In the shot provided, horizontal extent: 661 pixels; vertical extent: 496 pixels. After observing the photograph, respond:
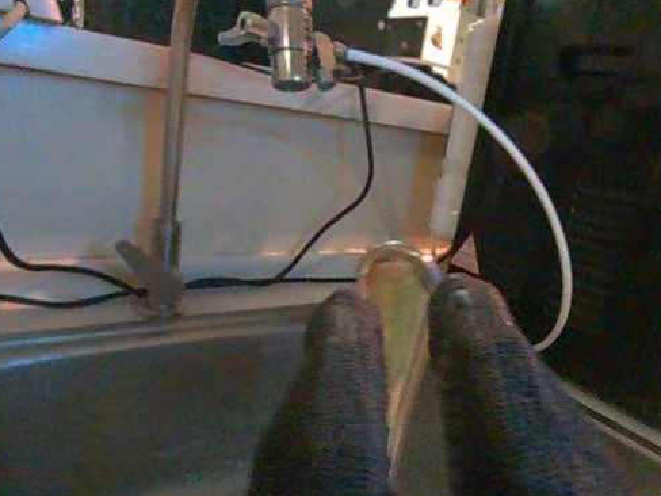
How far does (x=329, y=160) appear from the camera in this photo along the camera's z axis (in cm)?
62.1

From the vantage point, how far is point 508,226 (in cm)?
53.5

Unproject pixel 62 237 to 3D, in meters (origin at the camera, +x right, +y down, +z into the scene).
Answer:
(-0.232, -0.008, 0.485)

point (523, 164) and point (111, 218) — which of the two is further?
point (111, 218)

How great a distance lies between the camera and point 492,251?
0.552 meters

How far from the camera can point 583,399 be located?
46.9 centimetres

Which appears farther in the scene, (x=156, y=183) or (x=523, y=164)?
(x=156, y=183)

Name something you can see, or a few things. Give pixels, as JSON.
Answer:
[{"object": "spoon", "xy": [396, 302]}]

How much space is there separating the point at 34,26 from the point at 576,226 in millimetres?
460

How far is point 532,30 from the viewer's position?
50.9cm

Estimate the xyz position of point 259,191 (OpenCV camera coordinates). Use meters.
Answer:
(-0.074, -0.057, 0.578)

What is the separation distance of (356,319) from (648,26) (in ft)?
1.479

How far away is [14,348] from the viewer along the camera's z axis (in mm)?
412

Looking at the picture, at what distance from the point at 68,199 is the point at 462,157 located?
1.293 feet

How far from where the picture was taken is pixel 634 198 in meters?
0.432

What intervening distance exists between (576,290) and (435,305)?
43.8 centimetres

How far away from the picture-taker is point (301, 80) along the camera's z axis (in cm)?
33.0
